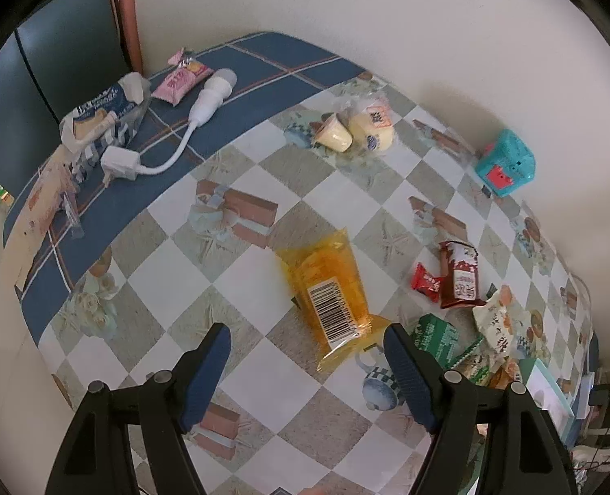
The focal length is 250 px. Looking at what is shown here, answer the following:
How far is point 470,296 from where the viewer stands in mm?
220

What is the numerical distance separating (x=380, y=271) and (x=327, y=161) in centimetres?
14.1

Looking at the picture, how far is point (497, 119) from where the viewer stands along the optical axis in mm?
290

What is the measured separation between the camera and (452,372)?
68mm

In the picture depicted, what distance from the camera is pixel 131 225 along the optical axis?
21.7 cm

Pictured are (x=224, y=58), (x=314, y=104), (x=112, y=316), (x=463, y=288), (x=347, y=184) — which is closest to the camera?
(x=112, y=316)

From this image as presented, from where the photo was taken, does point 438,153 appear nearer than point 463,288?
No

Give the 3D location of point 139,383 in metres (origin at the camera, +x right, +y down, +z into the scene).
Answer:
(-0.151, 0.120, 0.165)

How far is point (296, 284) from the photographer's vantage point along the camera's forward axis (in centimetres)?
20.2

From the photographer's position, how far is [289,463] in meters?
0.159

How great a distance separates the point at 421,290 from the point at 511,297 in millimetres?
175

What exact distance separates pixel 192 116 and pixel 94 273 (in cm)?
21.7

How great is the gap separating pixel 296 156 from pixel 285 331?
0.191 metres

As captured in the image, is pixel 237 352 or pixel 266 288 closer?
pixel 237 352

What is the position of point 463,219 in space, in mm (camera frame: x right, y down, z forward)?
(213, -40, 286)

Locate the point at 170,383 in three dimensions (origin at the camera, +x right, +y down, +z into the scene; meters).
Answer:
(-0.045, 0.044, 0.065)

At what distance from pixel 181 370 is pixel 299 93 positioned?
0.378 m

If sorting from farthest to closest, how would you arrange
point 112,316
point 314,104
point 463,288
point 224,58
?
point 224,58
point 314,104
point 463,288
point 112,316

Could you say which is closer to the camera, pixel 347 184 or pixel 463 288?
pixel 463 288

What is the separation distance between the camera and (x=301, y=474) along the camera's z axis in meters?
0.156

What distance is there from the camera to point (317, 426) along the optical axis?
0.178 m

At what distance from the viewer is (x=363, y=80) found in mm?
368

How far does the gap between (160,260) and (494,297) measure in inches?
14.57
